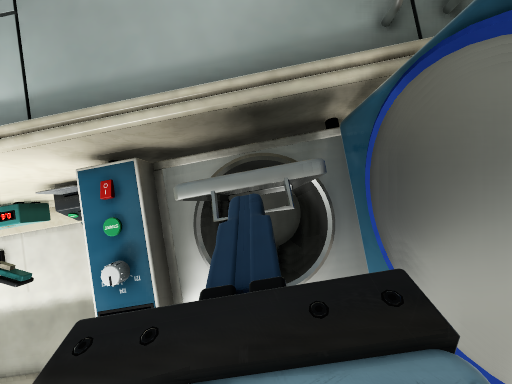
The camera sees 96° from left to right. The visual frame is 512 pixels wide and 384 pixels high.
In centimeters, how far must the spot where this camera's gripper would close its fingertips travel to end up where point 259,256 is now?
6.3

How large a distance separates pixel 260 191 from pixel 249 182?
0.942ft

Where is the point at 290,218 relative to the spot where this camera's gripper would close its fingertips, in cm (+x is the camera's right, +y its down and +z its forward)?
(10.9, 6.6, 53.7)

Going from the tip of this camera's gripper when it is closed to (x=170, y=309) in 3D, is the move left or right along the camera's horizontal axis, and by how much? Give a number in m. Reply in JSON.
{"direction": "left", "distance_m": 0.019}

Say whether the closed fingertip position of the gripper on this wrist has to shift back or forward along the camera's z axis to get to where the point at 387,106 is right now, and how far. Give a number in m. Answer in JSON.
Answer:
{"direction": "forward", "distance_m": 0.055}

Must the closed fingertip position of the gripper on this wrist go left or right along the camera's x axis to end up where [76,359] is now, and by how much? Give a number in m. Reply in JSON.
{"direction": "left", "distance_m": 0.039}

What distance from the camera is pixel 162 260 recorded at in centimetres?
36.9

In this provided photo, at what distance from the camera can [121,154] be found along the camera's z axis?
387 mm

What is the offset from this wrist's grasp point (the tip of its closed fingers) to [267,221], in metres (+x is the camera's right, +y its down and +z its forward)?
(0.010, 0.000, -0.040)

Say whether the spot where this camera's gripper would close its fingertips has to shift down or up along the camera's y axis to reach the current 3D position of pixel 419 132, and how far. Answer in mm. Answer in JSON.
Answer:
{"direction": "up", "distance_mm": 61}

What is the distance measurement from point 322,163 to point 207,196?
0.185 meters

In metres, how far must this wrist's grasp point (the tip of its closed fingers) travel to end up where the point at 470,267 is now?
0.154

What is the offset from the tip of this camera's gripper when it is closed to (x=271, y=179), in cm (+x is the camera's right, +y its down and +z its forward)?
(1.9, -2.6, 6.1)

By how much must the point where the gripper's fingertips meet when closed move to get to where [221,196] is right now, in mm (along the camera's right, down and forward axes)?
(-62, -6, 286)

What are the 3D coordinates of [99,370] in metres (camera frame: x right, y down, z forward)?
(-0.036, 0.041, 0.052)

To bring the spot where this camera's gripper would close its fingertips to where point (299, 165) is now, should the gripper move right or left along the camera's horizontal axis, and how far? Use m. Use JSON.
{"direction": "right", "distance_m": 0.045}

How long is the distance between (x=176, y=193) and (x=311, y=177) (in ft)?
0.516

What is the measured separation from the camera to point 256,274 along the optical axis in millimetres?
82

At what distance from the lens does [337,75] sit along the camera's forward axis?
266 millimetres

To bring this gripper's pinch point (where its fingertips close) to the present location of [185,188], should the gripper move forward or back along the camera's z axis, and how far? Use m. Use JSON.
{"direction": "forward", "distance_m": 0.066}
